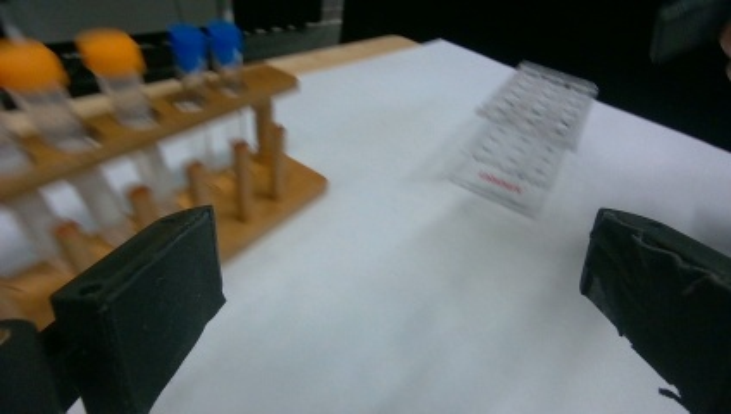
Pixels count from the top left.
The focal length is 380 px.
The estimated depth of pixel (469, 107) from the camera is 47 cm.
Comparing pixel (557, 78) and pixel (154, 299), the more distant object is pixel (557, 78).
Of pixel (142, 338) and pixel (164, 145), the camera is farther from pixel (164, 145).
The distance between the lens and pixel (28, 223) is 17 cm.
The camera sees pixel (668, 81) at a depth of 77 cm.
